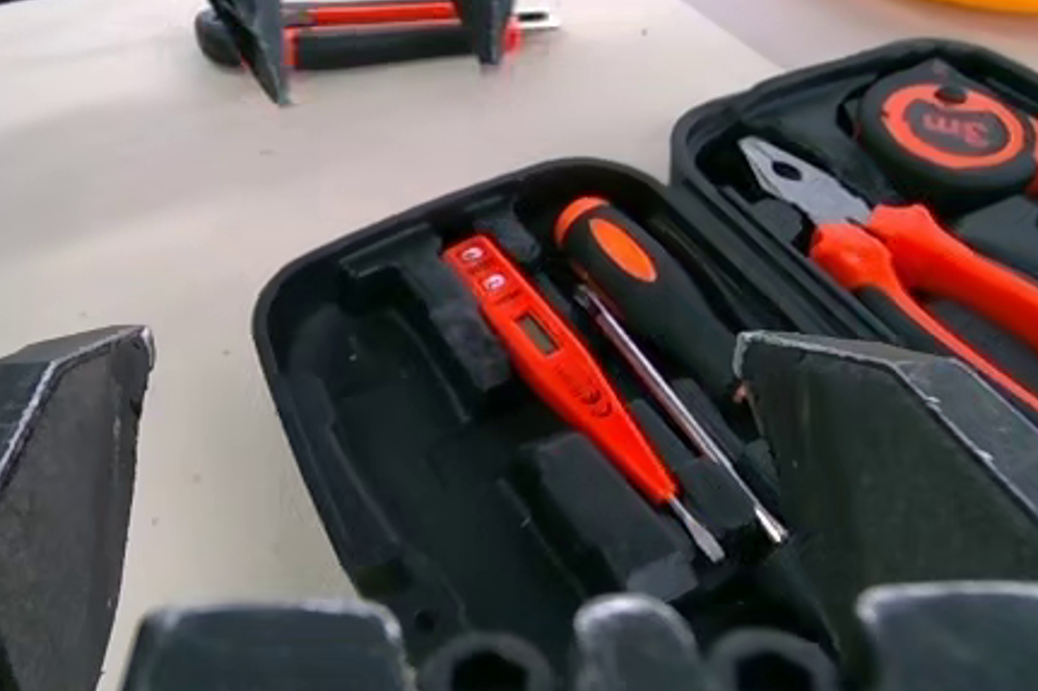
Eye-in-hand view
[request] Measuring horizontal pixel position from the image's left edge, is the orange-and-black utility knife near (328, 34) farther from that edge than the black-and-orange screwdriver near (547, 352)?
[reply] no
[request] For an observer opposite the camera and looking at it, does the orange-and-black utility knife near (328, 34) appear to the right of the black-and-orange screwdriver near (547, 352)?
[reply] yes
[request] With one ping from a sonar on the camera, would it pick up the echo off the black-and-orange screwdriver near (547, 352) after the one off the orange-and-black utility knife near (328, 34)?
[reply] no
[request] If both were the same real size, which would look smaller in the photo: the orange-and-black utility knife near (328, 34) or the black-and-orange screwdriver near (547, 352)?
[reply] the orange-and-black utility knife
